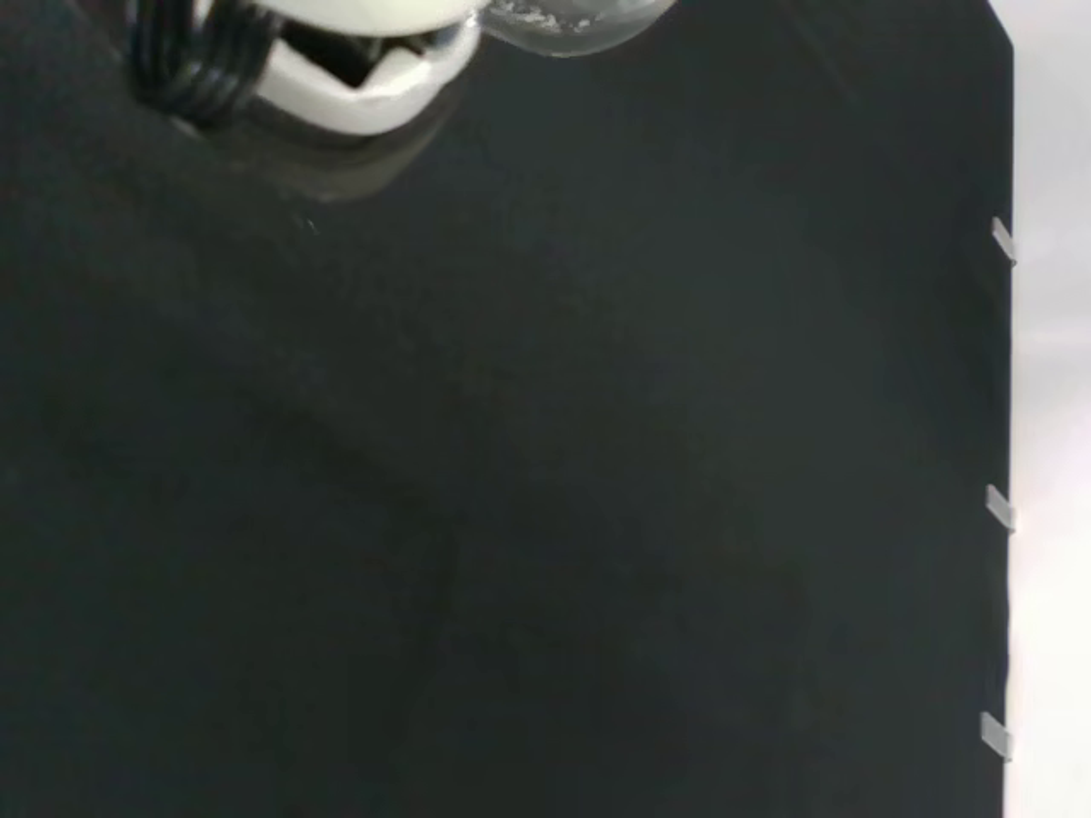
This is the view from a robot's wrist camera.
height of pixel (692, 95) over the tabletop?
around 0 mm
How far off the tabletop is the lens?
around 288 mm
